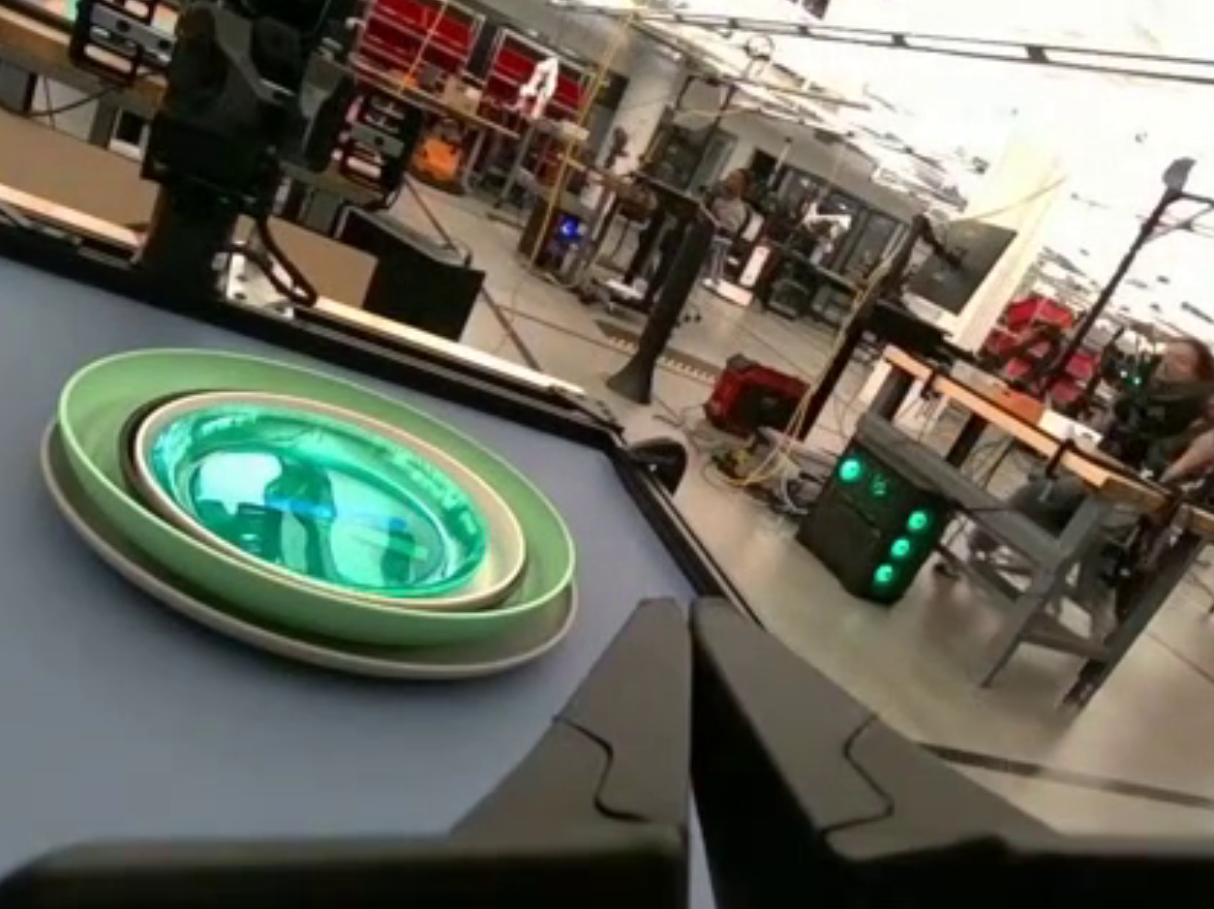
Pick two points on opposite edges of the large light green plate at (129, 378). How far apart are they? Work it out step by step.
Physical size ≈ 23.2 cm
Edge pixels: (65, 432), (571, 577)
Apparent size = √((571 - 65)² + (577 - 432)²) = 526 px
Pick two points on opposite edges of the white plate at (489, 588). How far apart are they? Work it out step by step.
Physical size ≈ 18.6 cm
Edge pixels: (128, 436), (524, 560)
Apparent size = √((524 - 128)² + (560 - 436)²) = 415 px
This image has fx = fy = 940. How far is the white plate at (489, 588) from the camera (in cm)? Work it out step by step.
Distance = focal length · physical size / apparent size = 940 · 18.6 / 415 = 42.1 cm
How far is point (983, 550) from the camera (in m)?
4.171
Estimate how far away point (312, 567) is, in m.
0.413
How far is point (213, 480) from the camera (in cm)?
43.1
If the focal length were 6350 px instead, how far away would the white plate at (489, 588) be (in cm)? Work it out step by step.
Distance = focal length · physical size / apparent size = 6350 · 18.6 / 415 = 284.6 cm
